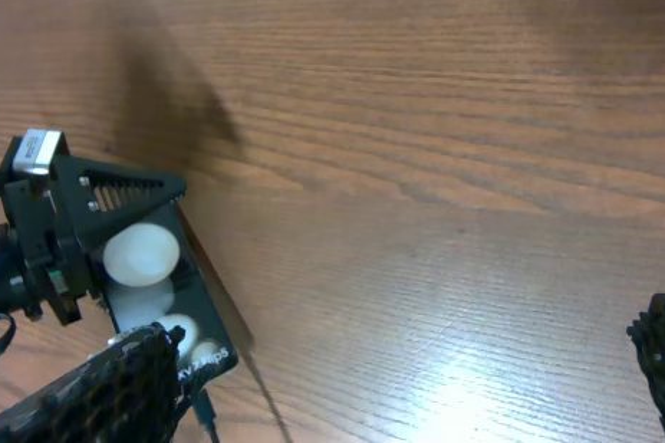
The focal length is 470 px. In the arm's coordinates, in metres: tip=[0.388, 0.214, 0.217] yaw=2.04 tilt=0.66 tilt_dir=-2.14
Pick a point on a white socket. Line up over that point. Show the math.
White socket: at (141, 255)
Going straight down, the gripper lands at: (518, 279)
Error right in the picture ≈ -0.248 m
Error up in the picture ≈ 0.013 m
Picture right, in the arm's axes = (cos(yaw), sin(yaw)) = (cos(2.04), sin(2.04)) = (-0.452, 0.892)
Picture up, in the arm's axes = (-sin(yaw), cos(yaw)) = (-0.892, -0.452)
Move = error right · picture right + error up · picture up = -0.248 · (-0.452, 0.892) + 0.013 · (-0.892, -0.452) = (0.101, -0.227) m
Goal = tip + move = (0.388, 0.214) + (0.101, -0.227) = (0.489, -0.013) m
Length of the move = √(0.101² + (-0.227)²) = 0.248 m
Lined up already (within 0.02 m)? 0.248 ≥ 0.02, so no
